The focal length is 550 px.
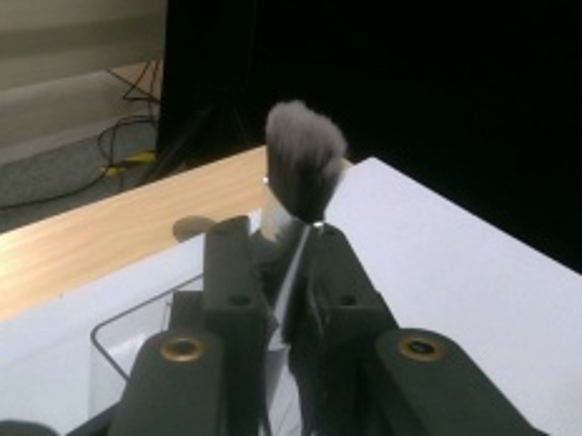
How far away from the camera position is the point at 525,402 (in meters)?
0.392

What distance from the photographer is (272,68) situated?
1.409 metres

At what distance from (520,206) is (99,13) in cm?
119.2

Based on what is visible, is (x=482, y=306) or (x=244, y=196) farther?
(x=244, y=196)

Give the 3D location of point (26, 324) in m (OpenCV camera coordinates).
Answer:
(-0.167, 0.067, 0.324)

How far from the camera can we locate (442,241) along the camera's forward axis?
0.528 metres

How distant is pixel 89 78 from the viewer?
195.2cm

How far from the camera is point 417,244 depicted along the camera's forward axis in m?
0.515

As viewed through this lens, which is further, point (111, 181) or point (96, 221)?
point (111, 181)

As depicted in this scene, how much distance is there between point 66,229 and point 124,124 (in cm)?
160.4

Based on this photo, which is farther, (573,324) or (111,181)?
(111,181)

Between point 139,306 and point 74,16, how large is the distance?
4.739ft

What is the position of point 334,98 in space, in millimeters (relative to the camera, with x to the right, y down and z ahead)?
(98, -278, 1302)

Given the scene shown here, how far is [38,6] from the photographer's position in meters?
1.335

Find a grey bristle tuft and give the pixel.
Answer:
[302, 159]

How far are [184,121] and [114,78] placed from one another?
72.2 centimetres

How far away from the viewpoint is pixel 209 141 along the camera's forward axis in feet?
5.192

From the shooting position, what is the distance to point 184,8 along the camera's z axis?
1.254m
